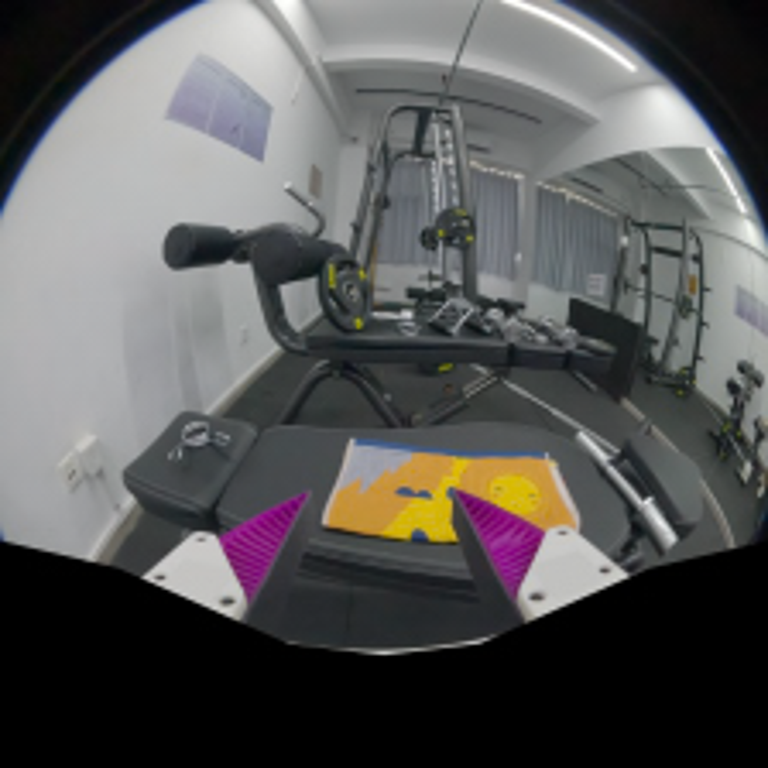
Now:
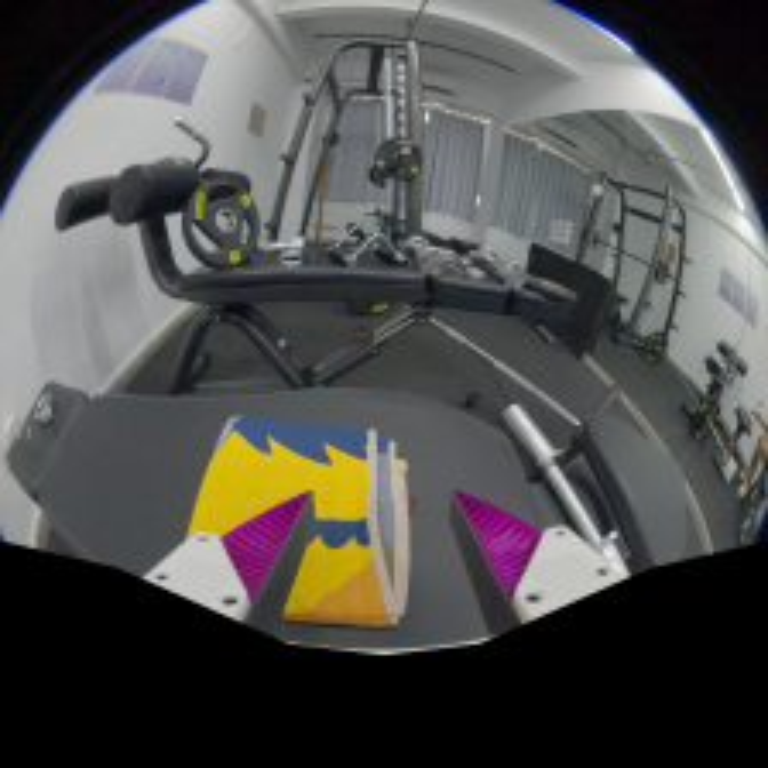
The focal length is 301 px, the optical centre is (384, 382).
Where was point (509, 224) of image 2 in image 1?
[547, 279]
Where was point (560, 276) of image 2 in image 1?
[601, 331]
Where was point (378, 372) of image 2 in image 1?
[452, 423]
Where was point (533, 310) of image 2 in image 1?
[583, 365]
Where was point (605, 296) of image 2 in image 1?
[637, 340]
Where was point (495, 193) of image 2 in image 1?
[533, 249]
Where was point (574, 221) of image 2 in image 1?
[606, 271]
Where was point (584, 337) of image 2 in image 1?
[622, 382]
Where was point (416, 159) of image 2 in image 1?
[471, 228]
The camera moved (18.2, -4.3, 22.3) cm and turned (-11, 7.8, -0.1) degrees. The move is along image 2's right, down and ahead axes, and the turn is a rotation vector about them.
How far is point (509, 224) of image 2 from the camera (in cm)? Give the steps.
Same point in image 1: (547, 279)
Lens distortion: too large to triangulate
Estimated depth ≈ 418.6 cm
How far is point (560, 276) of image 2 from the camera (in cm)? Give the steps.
Same point in image 1: (601, 331)
Lens distortion: too large to triangulate
Estimated depth ≈ 225.5 cm
